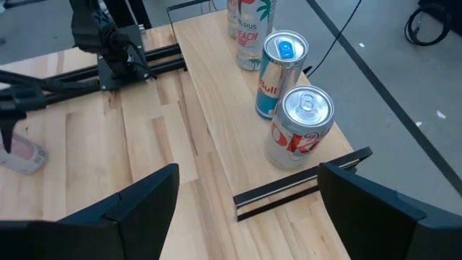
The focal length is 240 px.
**Question:** If someone wants to set a spoon beside the red-and-silver can seen at <302, 122> on the same side as the gripper, which side, right or left, in the camera's view should they use?
**Answer:** Left

**Question:** Suppose the lens faces south horizontally: is the red-and-silver can seen at <302, 122> more to the east or west of the image centre?
**Answer:** West

